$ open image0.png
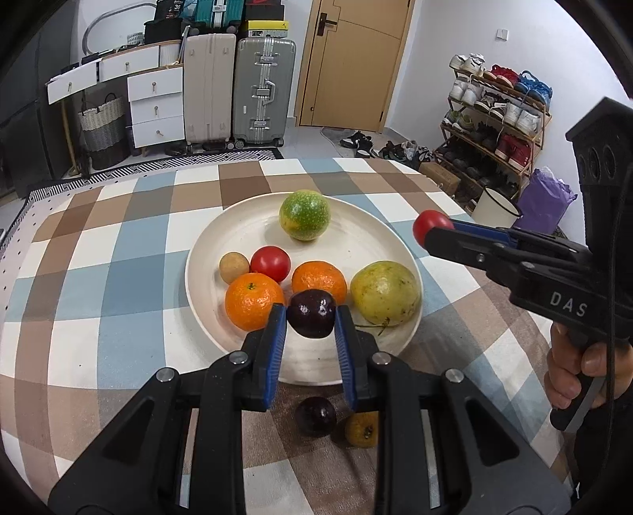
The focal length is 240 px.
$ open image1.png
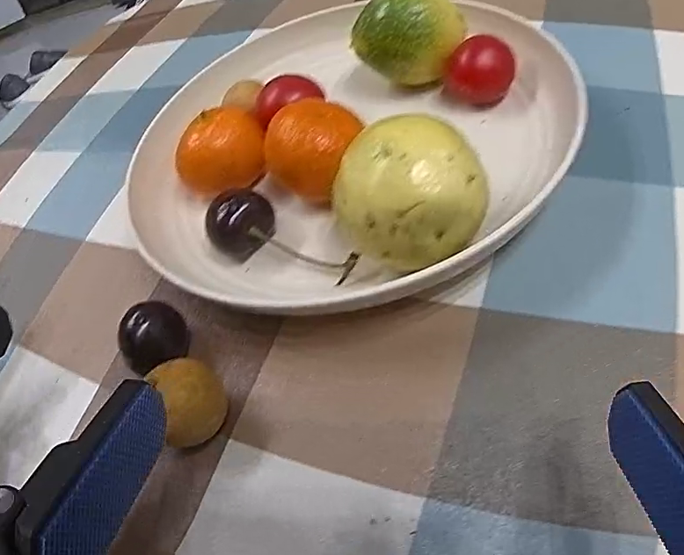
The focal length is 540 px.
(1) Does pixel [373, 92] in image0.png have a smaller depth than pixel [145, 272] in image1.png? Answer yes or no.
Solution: no
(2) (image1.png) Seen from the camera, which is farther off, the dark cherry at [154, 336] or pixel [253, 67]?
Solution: pixel [253, 67]
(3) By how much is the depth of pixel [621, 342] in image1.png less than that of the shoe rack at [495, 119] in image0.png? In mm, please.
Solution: 1009
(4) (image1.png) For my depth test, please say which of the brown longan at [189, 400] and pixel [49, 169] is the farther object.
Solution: pixel [49, 169]
